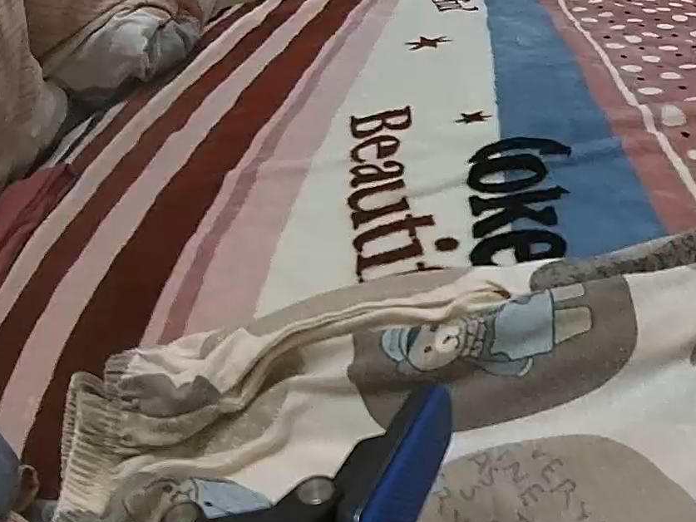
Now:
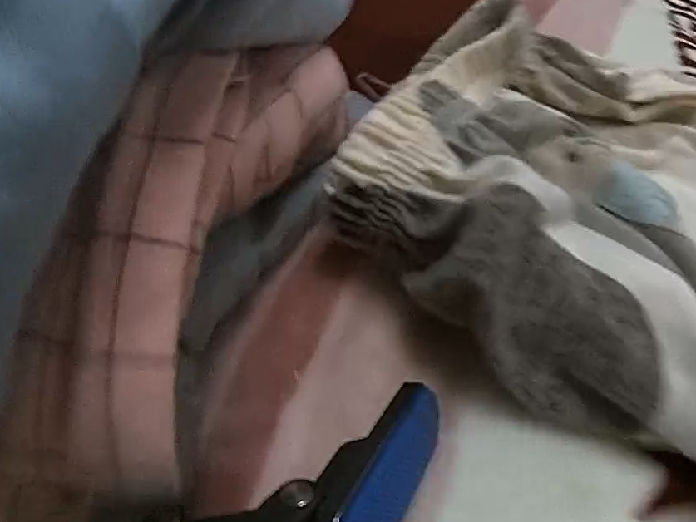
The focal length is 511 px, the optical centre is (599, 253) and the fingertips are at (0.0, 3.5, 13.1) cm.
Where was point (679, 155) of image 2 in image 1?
[300, 414]
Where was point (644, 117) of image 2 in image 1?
[249, 396]
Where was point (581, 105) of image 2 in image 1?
[187, 430]
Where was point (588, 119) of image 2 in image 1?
[202, 434]
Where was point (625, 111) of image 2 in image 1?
[228, 404]
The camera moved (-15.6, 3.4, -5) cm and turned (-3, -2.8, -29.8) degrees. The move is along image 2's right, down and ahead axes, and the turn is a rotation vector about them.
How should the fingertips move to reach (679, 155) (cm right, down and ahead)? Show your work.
In image 1: (300, 414)
Lens distortion: too large to triangulate
Estimated depth ≈ 22.2 cm
Right of the camera = (x - centre x) * depth / focal length = (679 - 599) * 22.2 / 511 = 3.5 cm
Down from the camera = (y - centre y) * depth / focal length = (155 - 253) * 22.2 / 511 = -4.3 cm
From the fingertips = (right, down, depth) - fingertips = (3.5, -4.3, 22.2) - (0.0, 3.5, 13.1) = (3.5, -7.8, 9.1) cm
Would closing now pinch that exact spot? no
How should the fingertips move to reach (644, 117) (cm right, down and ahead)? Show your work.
In image 1: (249, 396)
Lens distortion: too large to triangulate
Estimated depth ≈ 21.8 cm
Right of the camera ≈ 2.0 cm
Down from the camera ≈ -6.0 cm
From the fingertips = (right, down, depth) - fingertips = (2.0, -6.0, 21.8) - (0.0, 3.5, 13.1) = (2.0, -9.5, 8.7) cm
Would closing now pinch that exact spot? no
